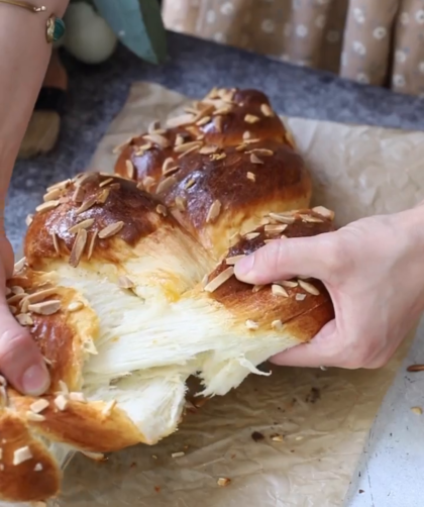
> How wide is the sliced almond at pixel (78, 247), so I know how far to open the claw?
0.006 metres.
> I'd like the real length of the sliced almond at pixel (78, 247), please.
0.022 metres.
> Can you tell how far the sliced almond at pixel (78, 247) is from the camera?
0.593 metres.
